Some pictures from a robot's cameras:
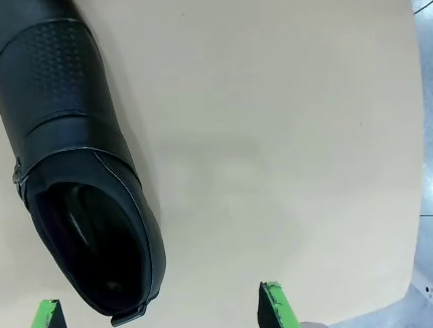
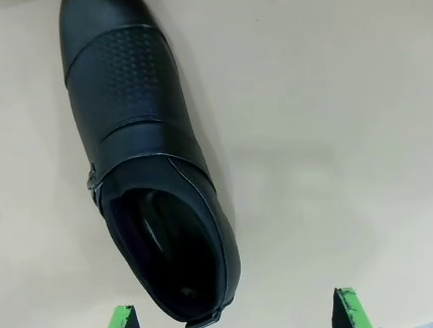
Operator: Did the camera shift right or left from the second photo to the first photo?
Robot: Right
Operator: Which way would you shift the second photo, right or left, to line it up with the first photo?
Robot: Left
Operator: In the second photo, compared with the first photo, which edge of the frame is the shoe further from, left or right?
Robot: Left
